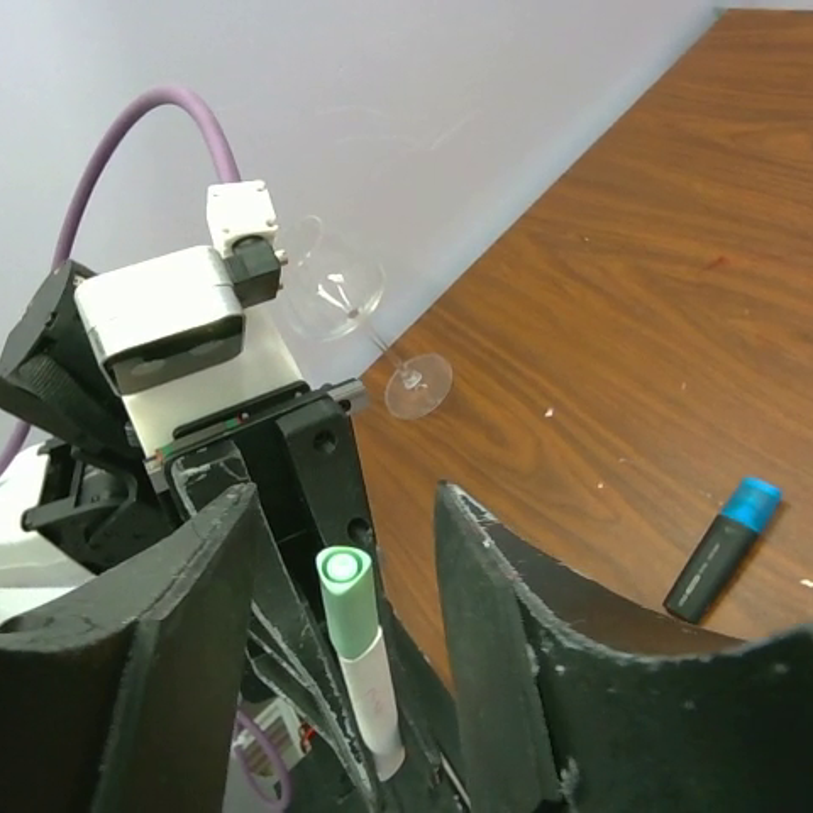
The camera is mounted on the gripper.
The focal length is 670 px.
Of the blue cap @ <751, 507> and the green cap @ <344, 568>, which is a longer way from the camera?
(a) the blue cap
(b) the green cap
(a) the blue cap

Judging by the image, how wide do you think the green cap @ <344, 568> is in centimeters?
1.2 cm

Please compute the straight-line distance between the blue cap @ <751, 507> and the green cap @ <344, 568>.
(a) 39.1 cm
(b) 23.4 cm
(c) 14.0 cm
(a) 39.1 cm

